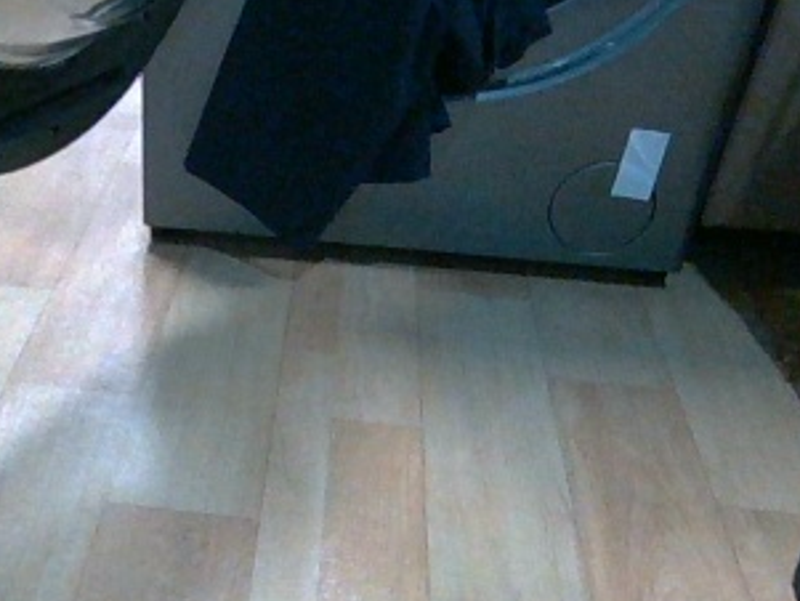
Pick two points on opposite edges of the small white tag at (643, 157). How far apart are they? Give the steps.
True span ≈ 7.4 cm
Edges: (630, 198), (652, 130)
Span in pixels = √((652 - 630)² + (198 - 130)²) = 71 px
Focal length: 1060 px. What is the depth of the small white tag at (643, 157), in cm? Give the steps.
Depth = focal length · true span / span in pixels = 1060 · 7.4 / 71 = 110.5 cm
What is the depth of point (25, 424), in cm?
94.7
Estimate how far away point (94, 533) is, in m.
0.839
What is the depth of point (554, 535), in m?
0.869
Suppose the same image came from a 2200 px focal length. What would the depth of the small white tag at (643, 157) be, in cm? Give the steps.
Depth = focal length · true span / span in pixels = 2200 · 7.4 / 71 = 229.3 cm
